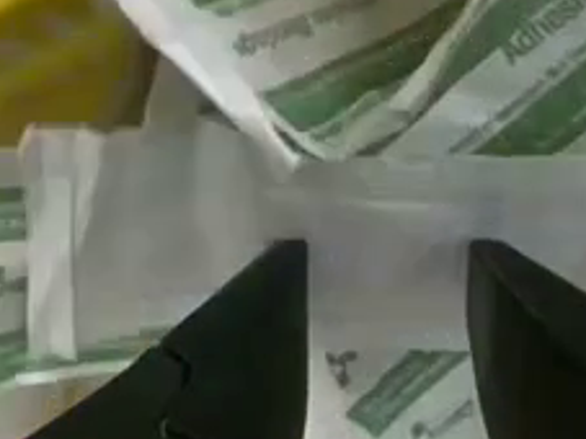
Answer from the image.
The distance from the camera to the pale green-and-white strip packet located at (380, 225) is 10cm.
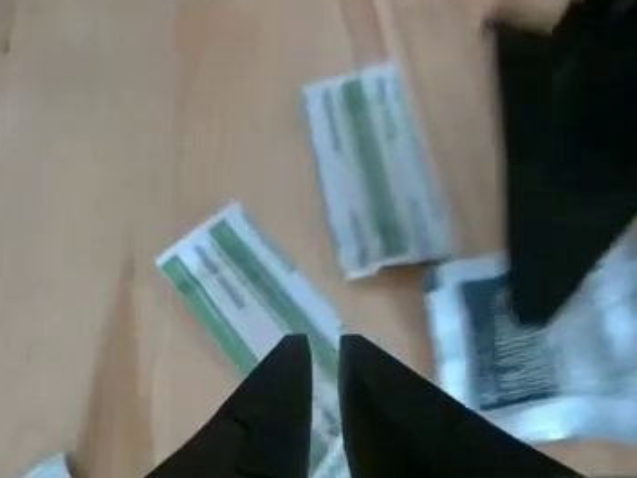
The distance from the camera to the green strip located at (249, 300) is 19cm.
